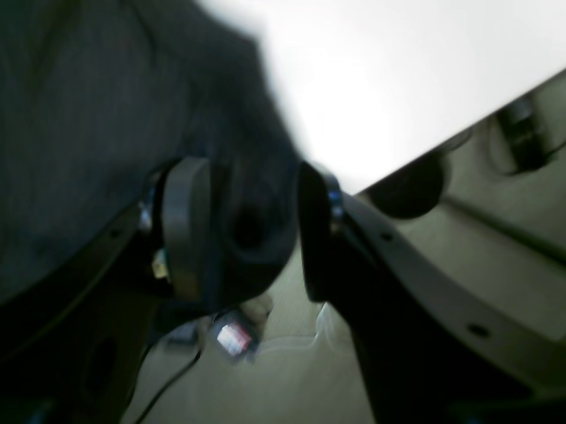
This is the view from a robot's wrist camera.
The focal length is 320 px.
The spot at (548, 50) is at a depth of 14.3 centimeters.
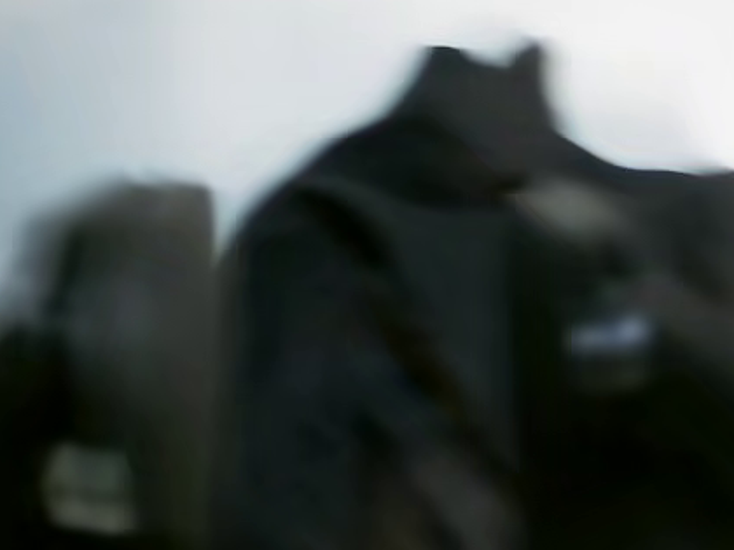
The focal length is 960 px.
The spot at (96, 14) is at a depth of 29.5 centimeters.
